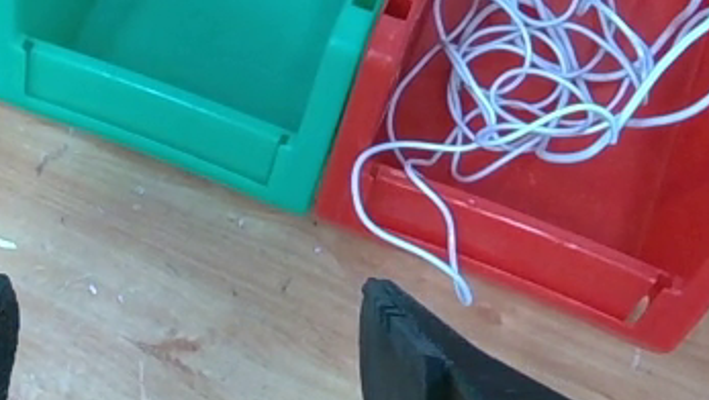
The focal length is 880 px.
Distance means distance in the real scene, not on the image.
Q1. Report the point-to-point distance between point (29, 352) and point (121, 323). Round it. Tell me briefly.
A1. Around 4 cm.

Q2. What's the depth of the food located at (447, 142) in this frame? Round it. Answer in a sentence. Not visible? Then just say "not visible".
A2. not visible

Q3. Find a red bin and give the pixel. Not visible? Then just say "not visible".
A3. (675, 192)

